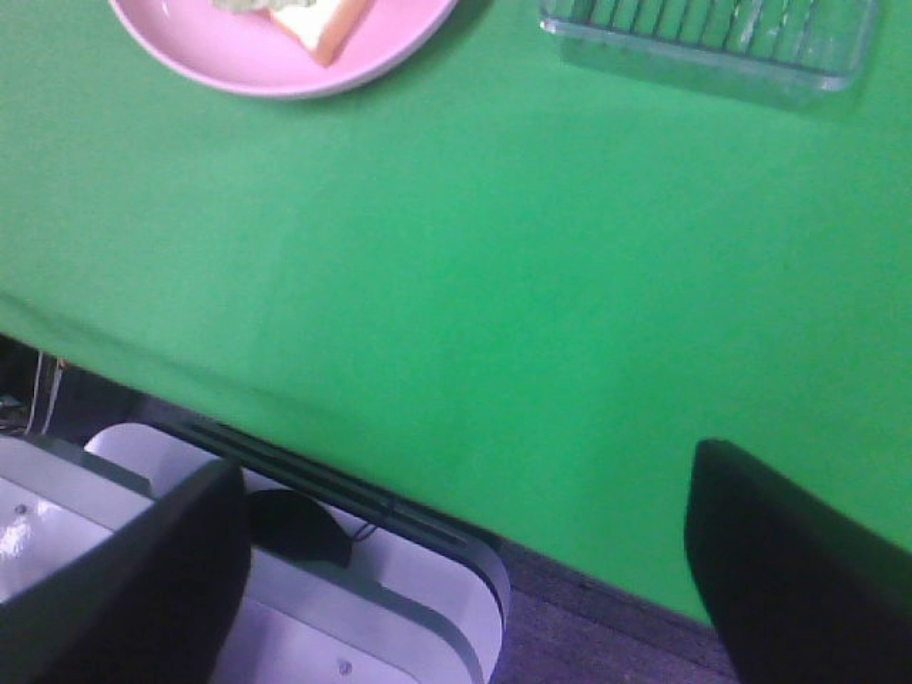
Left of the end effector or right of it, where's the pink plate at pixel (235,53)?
left
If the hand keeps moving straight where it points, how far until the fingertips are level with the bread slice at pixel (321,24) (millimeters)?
280
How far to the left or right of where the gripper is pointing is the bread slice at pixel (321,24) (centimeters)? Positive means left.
6.0
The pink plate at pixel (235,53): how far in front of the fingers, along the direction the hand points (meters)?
0.295
